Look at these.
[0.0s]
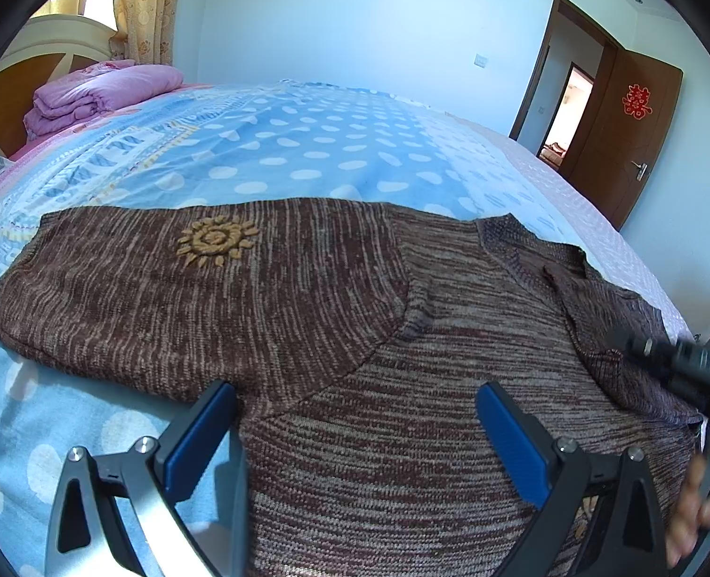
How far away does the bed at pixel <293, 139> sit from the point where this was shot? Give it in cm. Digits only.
33.5

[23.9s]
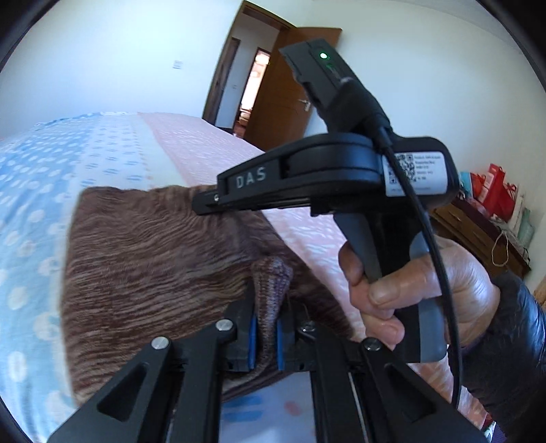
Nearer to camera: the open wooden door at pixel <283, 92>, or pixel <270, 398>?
pixel <270, 398>

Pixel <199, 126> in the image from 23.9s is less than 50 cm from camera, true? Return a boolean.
false

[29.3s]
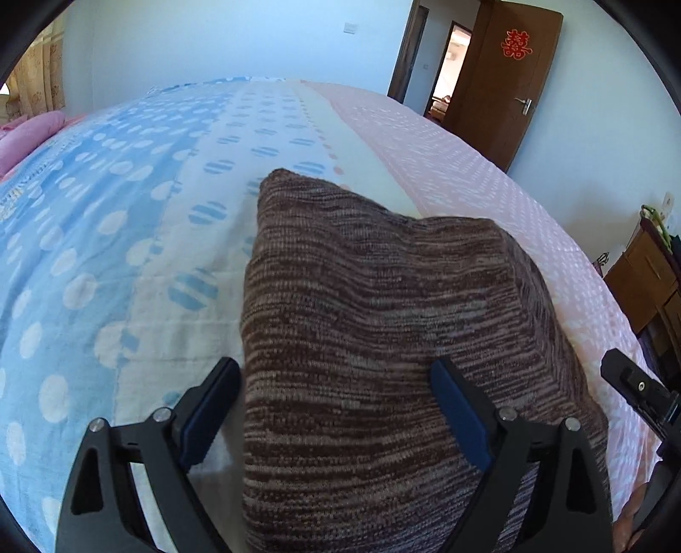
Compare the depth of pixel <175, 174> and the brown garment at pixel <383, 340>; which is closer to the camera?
brown garment at pixel <383, 340>

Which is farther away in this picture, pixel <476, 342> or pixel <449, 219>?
pixel <449, 219>

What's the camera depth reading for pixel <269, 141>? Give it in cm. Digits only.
26.6

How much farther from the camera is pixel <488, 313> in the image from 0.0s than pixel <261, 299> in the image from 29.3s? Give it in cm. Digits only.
5.7

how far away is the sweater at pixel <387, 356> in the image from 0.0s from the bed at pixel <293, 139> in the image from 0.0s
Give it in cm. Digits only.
32.1

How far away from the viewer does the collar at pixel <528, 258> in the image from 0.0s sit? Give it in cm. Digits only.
21.4

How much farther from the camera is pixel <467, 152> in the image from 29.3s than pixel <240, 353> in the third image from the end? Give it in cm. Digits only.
34.5

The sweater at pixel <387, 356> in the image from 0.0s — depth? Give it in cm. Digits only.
12.3

